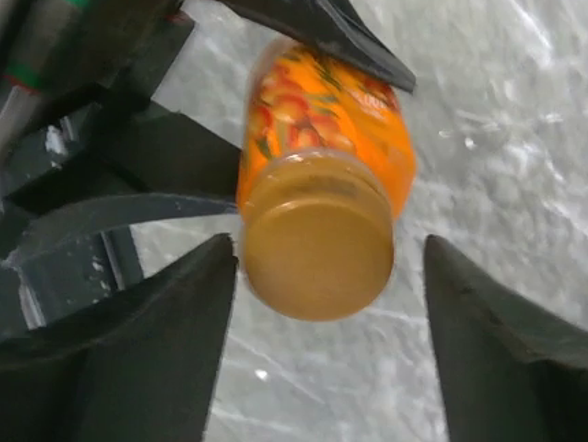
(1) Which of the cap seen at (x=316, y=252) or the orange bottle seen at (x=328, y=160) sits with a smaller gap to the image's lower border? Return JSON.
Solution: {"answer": "the cap"}
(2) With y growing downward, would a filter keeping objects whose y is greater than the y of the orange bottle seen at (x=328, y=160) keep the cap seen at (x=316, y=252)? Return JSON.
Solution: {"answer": "yes"}
